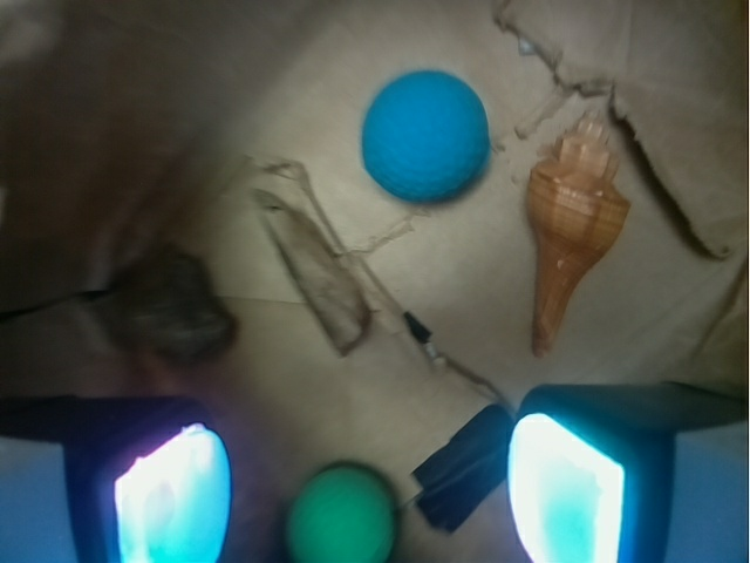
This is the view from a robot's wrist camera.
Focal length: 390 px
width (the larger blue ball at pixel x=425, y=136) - 4 cm.
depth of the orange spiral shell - 12 cm.
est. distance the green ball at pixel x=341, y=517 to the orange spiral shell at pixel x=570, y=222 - 12 cm.
